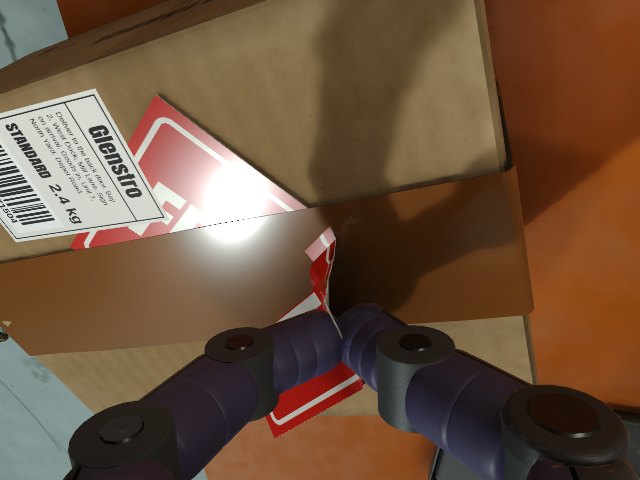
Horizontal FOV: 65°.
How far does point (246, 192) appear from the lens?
0.445 ft

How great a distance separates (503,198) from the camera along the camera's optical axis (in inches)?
4.76

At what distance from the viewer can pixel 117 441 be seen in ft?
0.276

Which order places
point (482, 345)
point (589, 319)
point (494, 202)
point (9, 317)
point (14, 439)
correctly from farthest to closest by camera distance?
1. point (14, 439)
2. point (589, 319)
3. point (9, 317)
4. point (482, 345)
5. point (494, 202)

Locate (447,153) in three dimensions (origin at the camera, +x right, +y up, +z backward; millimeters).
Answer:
(30, 21, -119)

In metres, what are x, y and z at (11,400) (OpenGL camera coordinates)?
(-1.499, -0.780, -2.420)

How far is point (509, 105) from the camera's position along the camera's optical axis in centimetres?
20.7

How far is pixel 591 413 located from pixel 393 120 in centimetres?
7.1

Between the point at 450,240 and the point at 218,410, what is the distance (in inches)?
2.84

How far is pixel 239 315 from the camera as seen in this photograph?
168 millimetres

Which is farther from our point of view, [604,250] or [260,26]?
[604,250]

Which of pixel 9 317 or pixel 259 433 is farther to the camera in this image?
pixel 259 433

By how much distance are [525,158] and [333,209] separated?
12.6cm

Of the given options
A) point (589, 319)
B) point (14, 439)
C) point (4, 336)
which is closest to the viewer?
point (589, 319)

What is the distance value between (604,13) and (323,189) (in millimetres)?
132

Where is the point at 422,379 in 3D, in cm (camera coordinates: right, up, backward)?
(2.1, -2.8, -10.1)

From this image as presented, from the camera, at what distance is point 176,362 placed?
19.6 centimetres

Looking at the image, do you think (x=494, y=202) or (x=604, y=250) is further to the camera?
(x=604, y=250)

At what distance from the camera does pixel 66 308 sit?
185 millimetres

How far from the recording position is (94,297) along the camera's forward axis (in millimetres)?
178

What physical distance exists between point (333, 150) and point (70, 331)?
0.447ft

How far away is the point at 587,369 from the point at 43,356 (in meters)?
0.289

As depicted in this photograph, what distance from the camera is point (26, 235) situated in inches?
6.46
